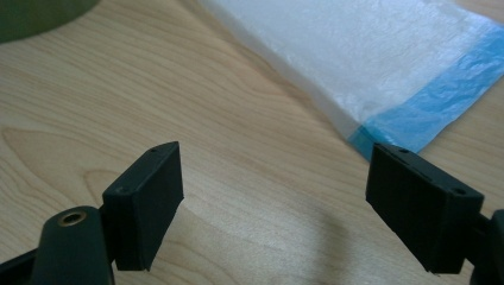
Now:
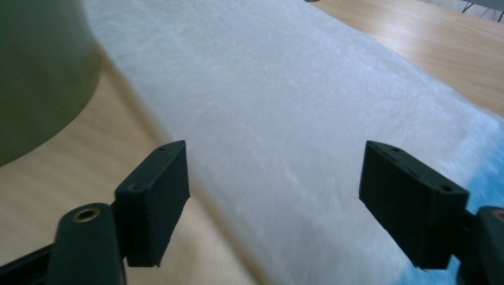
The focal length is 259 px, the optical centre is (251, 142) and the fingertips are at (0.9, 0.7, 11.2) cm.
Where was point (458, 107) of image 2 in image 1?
[460, 14]
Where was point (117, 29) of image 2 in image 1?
out of view
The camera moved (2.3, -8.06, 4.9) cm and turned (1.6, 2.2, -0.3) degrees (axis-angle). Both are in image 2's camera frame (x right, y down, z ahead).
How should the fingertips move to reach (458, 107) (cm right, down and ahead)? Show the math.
Match in image 1: (460, 14)
Lens distortion: small
Without the rotation = (460, 14) rotated by (-1.6, -2.2, 0.3) degrees = (442, 27)
Disparity in y = 27 - 107 = -80 px
Pixels from centre = 27 - 142 = -115 px
Depth = (focal length · move down - pixels from centre · move ahead) / disparity = (259 · (-8.06) - (-115) · 4.9) / (-80) = (-2087.54 - (-563.5)) / (-80) = -1524.04 / (-80) = 19.1 cm
Right of the camera = (x - centre x) · depth / focal length = (458 - 251) · 19.1 / 259 = 15.3 cm
Down from the camera = (y - centre y) · depth / focal length = (107 - 142) · 19.1 / 259 = -2.6 cm
From the fingertips = (right, down, depth) - fingertips = (15.3, -2.6, 19.1) - (0.9, 0.7, 11.2) = (14.4, -3.3, 7.9) cm
Between the fingers? no
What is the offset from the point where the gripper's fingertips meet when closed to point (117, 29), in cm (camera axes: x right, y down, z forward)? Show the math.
Match in image 1: out of view, so can't triangulate
Depth by eye ≈ 22.6 cm
Right of the camera ≈ -11.8 cm
Down from the camera ≈ -10.0 cm
From the fingertips = (right, down, depth) - fingertips = (-11.8, -10.0, 22.6) - (0.9, 0.7, 11.2) = (-12.7, -10.7, 11.4) cm
Between the fingers? no
